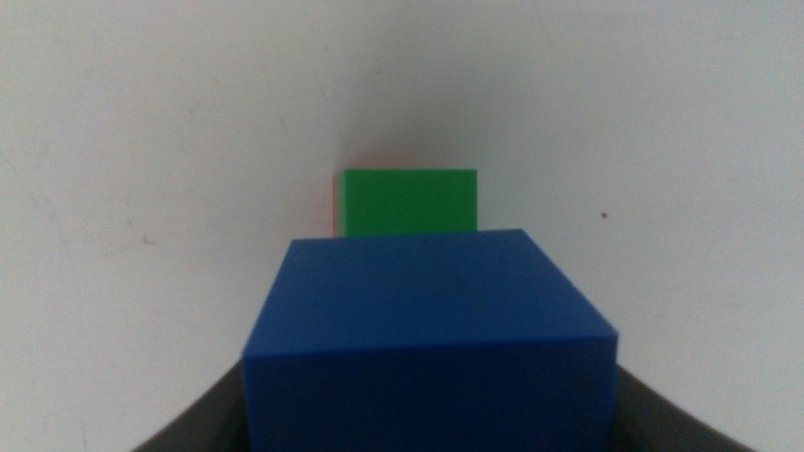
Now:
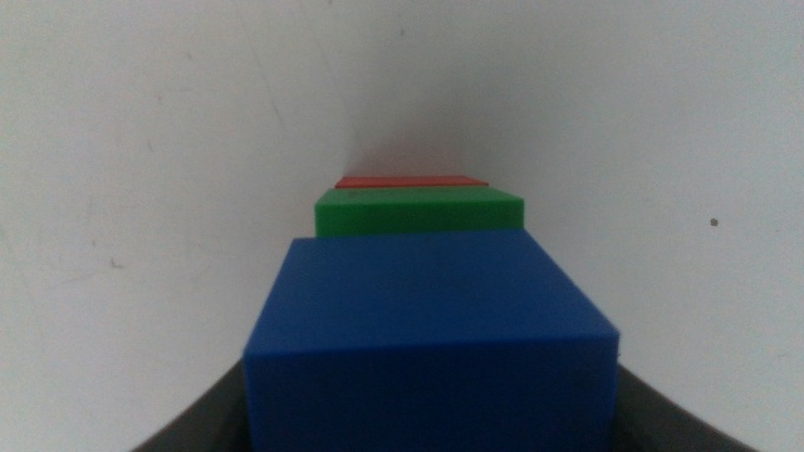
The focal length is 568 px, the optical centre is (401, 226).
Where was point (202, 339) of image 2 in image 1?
[215, 304]
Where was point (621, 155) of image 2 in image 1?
[536, 165]
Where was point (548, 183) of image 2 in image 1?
[485, 185]
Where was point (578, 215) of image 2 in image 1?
[507, 209]
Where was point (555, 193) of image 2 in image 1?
[490, 193]
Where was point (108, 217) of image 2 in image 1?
[144, 203]
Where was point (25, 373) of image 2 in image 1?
[61, 333]
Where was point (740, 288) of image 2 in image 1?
[623, 266]
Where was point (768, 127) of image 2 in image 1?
[637, 148]
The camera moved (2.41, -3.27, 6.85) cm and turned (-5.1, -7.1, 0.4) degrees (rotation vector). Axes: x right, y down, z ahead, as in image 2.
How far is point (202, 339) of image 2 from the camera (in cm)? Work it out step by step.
Same point in image 1: (215, 304)
Lens distortion: small
With the camera's turn undone = (215, 304) rotated by (5.1, 7.1, -0.4) degrees = (292, 252)
Shift in x = 292 - 202 = 90 px
Pixels from centre = 292 - 401 = -109 px
Depth = (focal length * move right - pixels from centre * move ahead) / shift = (568 * 2.41 - (-109) * 6.85) / 90 = (1368.88 - (-746.65)) / 90 = 2115.53 / 90 = 23.5 cm
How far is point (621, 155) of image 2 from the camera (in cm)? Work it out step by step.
Same point in image 1: (536, 165)
Lens distortion: small
With the camera's turn undone = (536, 165) rotated by (5.1, 7.1, -0.4) degrees = (615, 109)
Shift in y = 109 - 155 = -46 px
Pixels from centre = 109 - 226 = -117 px
Depth = (focal length * move down - pixels from centre * move ahead) / shift = (568 * (-3.27) - (-117) * 6.85) / (-46) = (-1857.36 - (-801.45)) / (-46) = -1055.91 / (-46) = 23.0 cm
